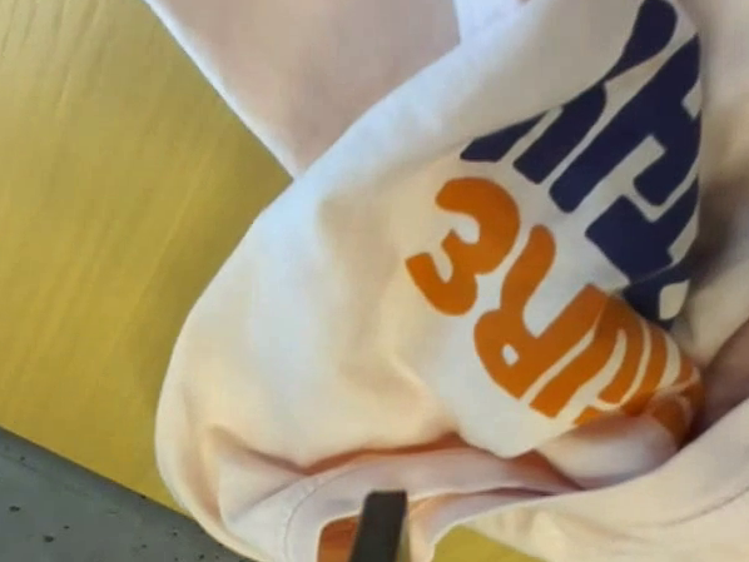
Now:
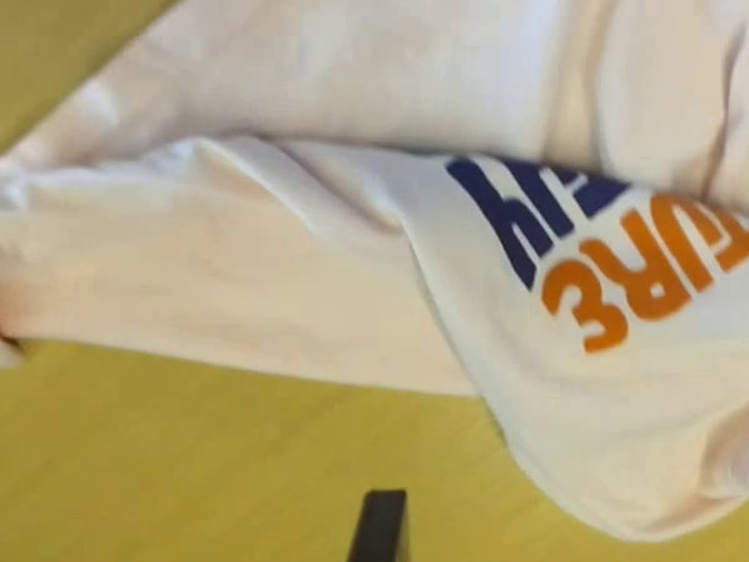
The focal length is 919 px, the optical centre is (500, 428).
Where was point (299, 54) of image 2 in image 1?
out of view
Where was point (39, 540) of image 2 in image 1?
hidden
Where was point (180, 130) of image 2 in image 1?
out of view
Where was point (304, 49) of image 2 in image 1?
out of view
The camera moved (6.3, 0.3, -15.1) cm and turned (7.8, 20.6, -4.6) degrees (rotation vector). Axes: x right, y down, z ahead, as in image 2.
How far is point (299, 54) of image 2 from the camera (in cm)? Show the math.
Same point in image 1: out of view, so can't triangulate
Estimated depth ~ 32.4 cm
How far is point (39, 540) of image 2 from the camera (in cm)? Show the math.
Same point in image 1: hidden, so can't triangulate
Estimated depth ~ 44.9 cm
